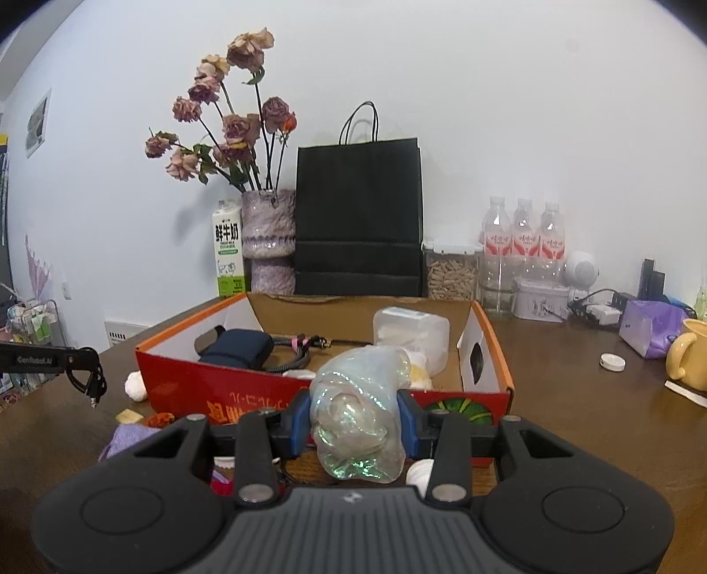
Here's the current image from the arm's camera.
(1) How far is pixel (432, 346) from me, looking through this camera?
(a) 74.0 cm (b) 16.9 cm (c) 35.4 cm
Solution: c
(2) Range to pixel (503, 366)?
(a) 23.1 cm (b) 15.2 cm
Solution: a
(3) Pixel (465, 545) vs pixel (222, 350), which is nearer the lens?
(a) pixel (465, 545) (b) pixel (222, 350)
Solution: a
(4) I'd like to know which is nearer the camera: pixel (205, 173) or pixel (208, 87).
(a) pixel (208, 87) (b) pixel (205, 173)
Solution: a
(5) how far away is pixel (432, 346) from pixel (208, 87)
(a) 109.7 cm (b) 202.3 cm (c) 59.5 cm
Solution: c
